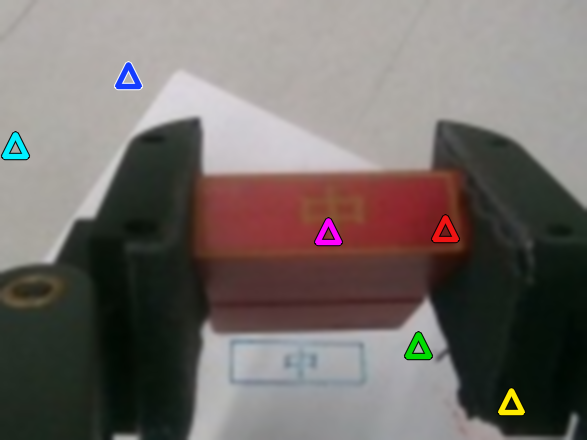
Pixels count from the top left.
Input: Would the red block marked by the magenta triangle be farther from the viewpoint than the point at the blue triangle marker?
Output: No
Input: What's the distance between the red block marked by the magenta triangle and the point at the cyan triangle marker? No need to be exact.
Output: About 0.11m
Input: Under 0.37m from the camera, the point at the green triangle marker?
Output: Yes
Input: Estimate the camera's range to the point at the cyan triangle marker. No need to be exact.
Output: About 0.17m
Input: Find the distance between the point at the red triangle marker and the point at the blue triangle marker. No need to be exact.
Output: About 0.12m
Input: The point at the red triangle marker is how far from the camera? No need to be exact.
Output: About 0.10m
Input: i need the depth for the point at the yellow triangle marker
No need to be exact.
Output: About 0.09m
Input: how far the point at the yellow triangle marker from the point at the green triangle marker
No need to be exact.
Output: About 0.08m
